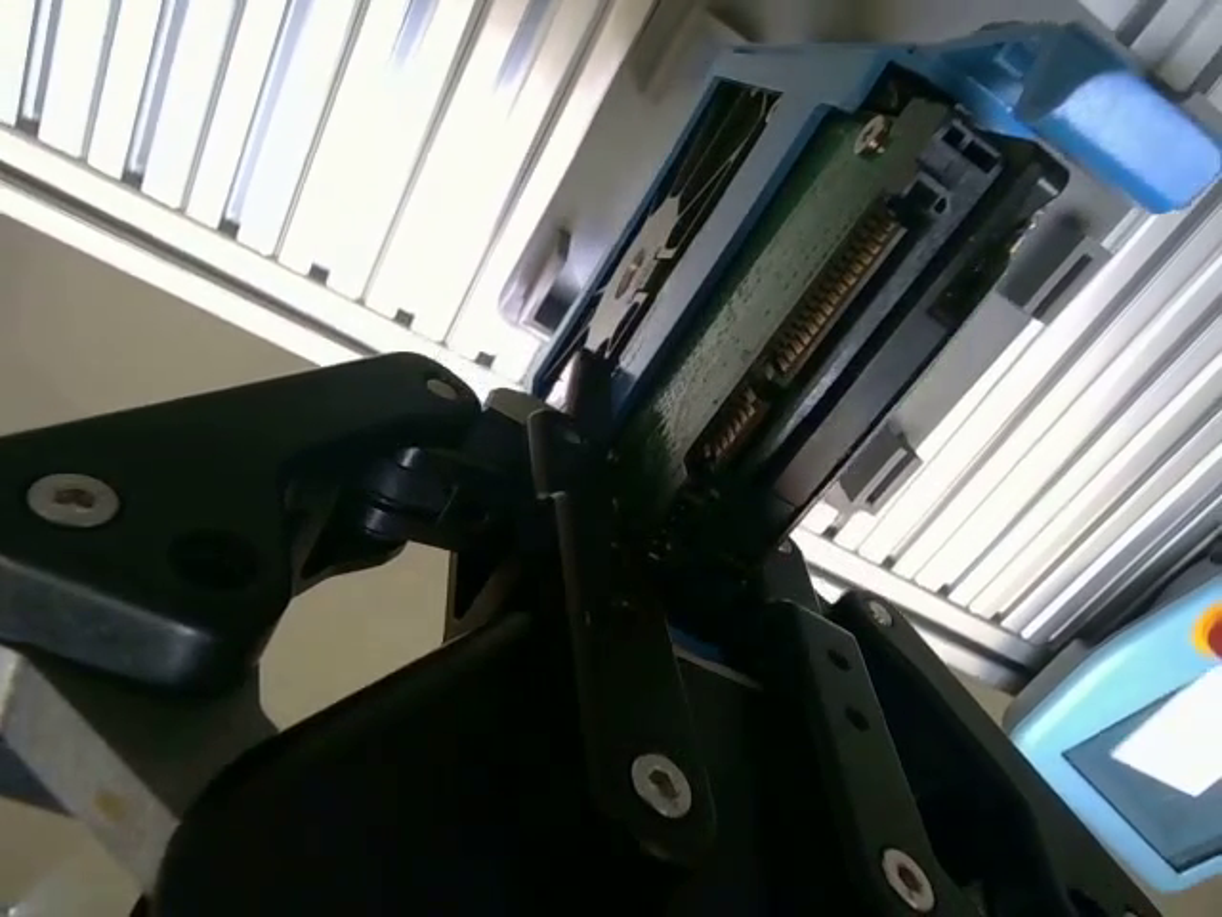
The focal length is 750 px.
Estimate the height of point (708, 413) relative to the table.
23.3 centimetres

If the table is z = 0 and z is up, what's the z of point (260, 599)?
27.6 centimetres

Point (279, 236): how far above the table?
0.0 centimetres

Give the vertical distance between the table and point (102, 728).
28.7 centimetres

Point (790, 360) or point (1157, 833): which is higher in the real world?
point (790, 360)

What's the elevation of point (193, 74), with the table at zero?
0.0 centimetres

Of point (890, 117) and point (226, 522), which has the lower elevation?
point (890, 117)

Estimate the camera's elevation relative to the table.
32.7 centimetres

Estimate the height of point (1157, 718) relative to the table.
4.1 centimetres

